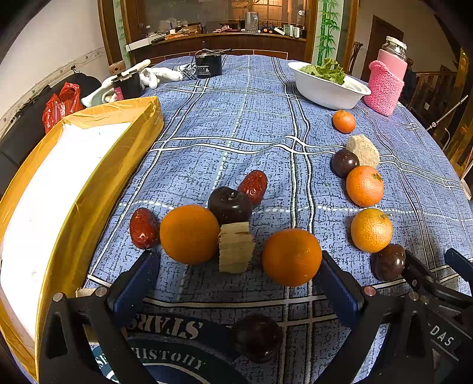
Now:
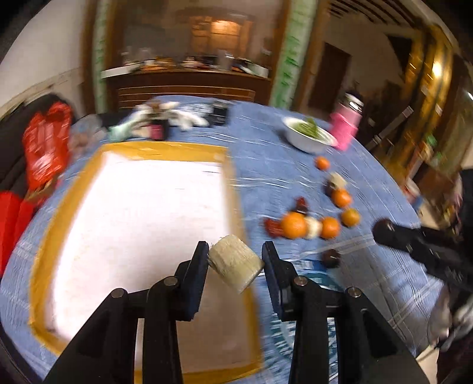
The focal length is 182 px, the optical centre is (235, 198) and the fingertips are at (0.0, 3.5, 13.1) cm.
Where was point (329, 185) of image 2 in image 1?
[345, 158]
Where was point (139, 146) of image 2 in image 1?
[90, 113]
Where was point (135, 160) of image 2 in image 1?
[84, 129]
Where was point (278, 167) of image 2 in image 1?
[254, 121]
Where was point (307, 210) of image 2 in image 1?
[252, 204]
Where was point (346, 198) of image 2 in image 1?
[372, 187]
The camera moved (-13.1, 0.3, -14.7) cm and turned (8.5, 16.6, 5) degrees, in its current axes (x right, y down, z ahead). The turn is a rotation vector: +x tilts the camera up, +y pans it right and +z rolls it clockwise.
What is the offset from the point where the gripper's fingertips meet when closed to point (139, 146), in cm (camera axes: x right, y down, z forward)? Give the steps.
Same point in image 1: (90, 113)
Lens distortion: too large to triangulate
Depth ≈ 27.7 cm
Right of the camera ≈ -16.8 cm
Down from the camera ≈ -9.1 cm
From the fingertips = (right, down, depth) − fingertips = (-16.8, -9.1, 27.7) − (0.0, 3.5, 13.1) = (-16.8, -12.6, 14.6) cm
Would the fingertips close on that exact spot? no
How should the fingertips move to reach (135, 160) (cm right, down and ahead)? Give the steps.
Same point in image 1: (84, 129)
Lens distortion: too large to triangulate
Depth ≈ 28.9 cm
Right of the camera ≈ -18.2 cm
Down from the camera ≈ -6.9 cm
From the fingertips = (right, down, depth) − fingertips = (-18.2, -6.9, 28.9) − (0.0, 3.5, 13.1) = (-18.2, -10.4, 15.8) cm
Would the fingertips close on that exact spot? no
